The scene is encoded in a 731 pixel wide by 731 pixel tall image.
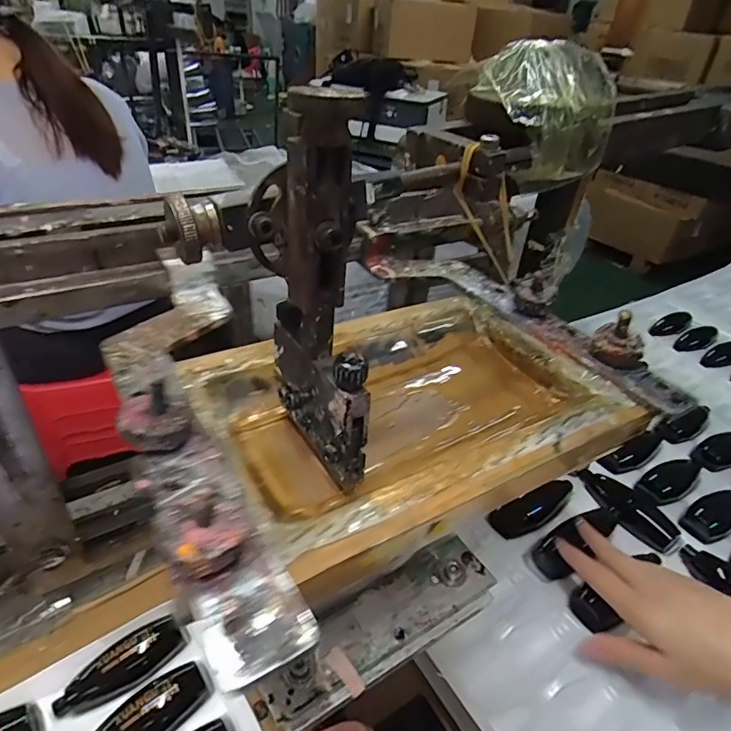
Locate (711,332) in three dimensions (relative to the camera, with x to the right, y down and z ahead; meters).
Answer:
(0.618, -0.060, 0.891)

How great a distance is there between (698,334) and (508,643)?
73.8 centimetres

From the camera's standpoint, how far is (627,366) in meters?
0.315

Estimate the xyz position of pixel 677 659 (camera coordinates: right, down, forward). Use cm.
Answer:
(20.2, 19.0, 32.4)

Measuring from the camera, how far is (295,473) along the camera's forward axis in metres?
0.266

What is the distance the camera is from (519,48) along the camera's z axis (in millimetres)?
293

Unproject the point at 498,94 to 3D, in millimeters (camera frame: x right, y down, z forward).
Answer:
(77, -158, 292)

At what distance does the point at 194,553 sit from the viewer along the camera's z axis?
0.571 feet

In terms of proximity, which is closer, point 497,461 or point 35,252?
point 497,461

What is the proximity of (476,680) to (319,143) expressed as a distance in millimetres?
381

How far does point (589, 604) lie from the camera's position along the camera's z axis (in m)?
0.414

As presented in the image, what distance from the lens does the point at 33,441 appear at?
15.78 inches

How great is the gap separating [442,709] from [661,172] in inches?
22.33

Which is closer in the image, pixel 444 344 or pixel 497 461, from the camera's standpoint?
pixel 497 461

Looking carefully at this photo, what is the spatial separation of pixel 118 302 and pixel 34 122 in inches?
31.93

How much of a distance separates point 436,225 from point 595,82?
177 millimetres

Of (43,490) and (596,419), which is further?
(43,490)

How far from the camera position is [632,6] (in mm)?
552

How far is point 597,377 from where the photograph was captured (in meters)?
0.316

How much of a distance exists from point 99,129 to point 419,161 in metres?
0.923

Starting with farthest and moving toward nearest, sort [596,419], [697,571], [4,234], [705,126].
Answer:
[697,571] → [705,126] → [4,234] → [596,419]

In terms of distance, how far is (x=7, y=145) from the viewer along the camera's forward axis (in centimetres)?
86.0

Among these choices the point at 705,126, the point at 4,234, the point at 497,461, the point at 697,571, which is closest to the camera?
the point at 497,461
